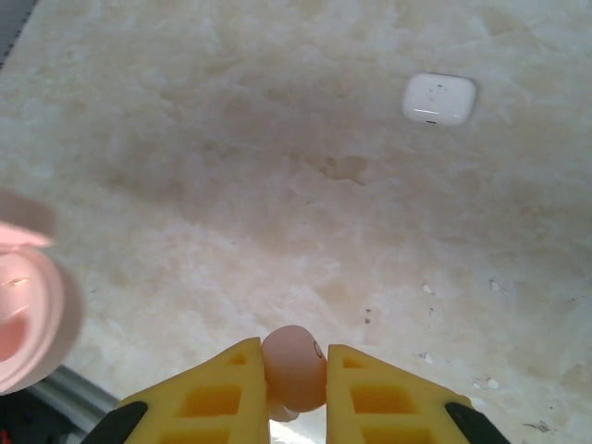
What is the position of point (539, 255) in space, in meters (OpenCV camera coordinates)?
(0.191, 0.023, 0.282)

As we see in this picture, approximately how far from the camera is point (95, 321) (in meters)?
0.368

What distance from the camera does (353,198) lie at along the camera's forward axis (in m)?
0.332

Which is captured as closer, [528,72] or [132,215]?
[528,72]

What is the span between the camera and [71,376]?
36.0 centimetres

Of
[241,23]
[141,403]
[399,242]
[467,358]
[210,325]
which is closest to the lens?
[141,403]

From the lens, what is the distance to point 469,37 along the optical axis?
341 mm

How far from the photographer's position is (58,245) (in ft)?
1.324

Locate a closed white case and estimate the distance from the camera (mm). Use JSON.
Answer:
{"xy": [439, 97], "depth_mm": 313}

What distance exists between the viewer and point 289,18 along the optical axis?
0.399 metres

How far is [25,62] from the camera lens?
49.5 centimetres

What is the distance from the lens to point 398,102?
343 millimetres

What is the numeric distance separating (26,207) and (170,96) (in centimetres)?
37.1

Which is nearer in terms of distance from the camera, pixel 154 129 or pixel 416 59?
pixel 416 59

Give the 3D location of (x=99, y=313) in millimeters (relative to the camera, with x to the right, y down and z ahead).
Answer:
(-201, 89, 369)

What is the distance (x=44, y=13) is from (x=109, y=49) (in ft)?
0.486

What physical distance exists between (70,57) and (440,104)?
0.467 meters

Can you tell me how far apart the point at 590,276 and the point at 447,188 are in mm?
123
